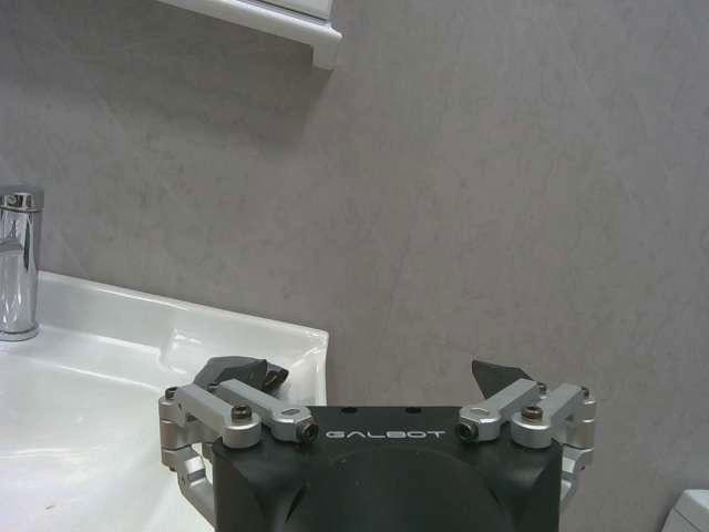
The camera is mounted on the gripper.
How far away from the viewer does the spot at pixel (161, 202) sit?
A. 59.8 centimetres B. 15.6 centimetres C. 30.6 centimetres
A
From the camera's viewpoint, is the spot at pixel (277, 329) closer in than the spot at pixel (139, 431)?
A. Yes B. No
B
What distance is the spot at pixel (65, 73) from the camera at?
A. 20.5 centimetres B. 55.5 centimetres C. 33.7 centimetres
B
How far away does the spot at pixel (204, 287) sit from the point where this was shot?
A. 62.8 centimetres B. 96.9 centimetres
A
Looking at this photo, what's the depth of the spot at pixel (389, 261)?
A. 64.6 centimetres B. 111.8 centimetres
A
Where along the depth axis is the spot at pixel (438, 105), counting from the camera?
A. 34.0 centimetres B. 60.4 centimetres
B
